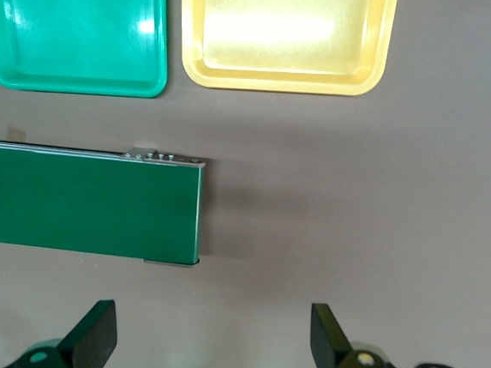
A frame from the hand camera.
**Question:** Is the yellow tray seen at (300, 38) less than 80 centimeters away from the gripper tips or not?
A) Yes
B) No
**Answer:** A

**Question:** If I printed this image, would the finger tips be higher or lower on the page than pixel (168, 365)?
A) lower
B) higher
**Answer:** B

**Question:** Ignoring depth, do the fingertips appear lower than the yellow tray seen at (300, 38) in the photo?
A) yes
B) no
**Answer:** A

